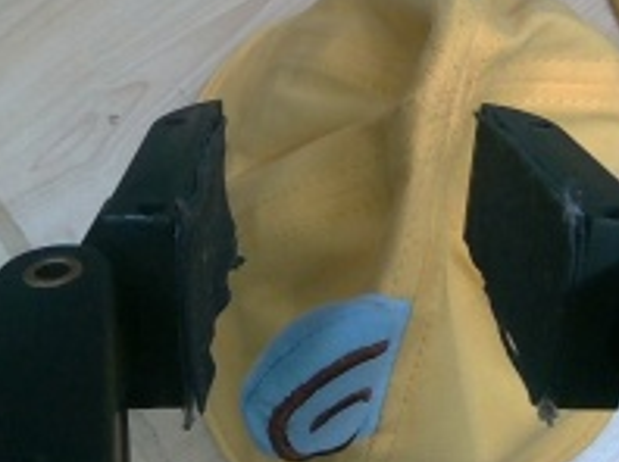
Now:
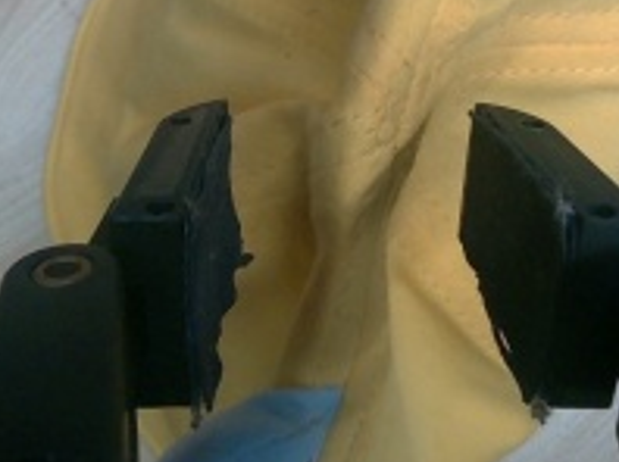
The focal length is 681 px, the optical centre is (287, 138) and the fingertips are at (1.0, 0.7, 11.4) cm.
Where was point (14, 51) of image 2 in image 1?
[138, 126]
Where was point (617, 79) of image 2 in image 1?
[609, 111]
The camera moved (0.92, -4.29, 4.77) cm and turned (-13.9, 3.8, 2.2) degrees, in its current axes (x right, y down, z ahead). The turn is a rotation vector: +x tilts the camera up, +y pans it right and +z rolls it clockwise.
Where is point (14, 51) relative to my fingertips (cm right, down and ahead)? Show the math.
In image 1: (138, 126)
Lens distortion: small
With the camera's turn undone = (138, 126) rotated by (13.9, -3.8, -2.2) degrees = (80, -38)
Disparity in y = -38 − 51 = -89 px
Pixels from centre = -38 − 138 = -176 px
Depth = (focal length × move down − pixels from centre × move ahead) ÷ disparity = (681 × (-4.29) − (-176) × 4.77) ÷ (-89) = (-2921.49 − (-839.52)) ÷ (-89) = -2081.97 ÷ (-89) = 23.4 cm
Right of the camera = (x − centre x) × depth ÷ focal length = (14 − 287) × 23.4 ÷ 681 = -9.4 cm
Down from the camera = (y − centre y) × depth ÷ focal length = (51 − 138) × 23.4 ÷ 681 = -3.0 cm
From the fingertips = (right, down, depth) − fingertips = (-9.4, -3.0, 23.4) − (1.0, 0.7, 11.4) = (-10.4, -3.7, 12.0) cm
Between the fingers? no
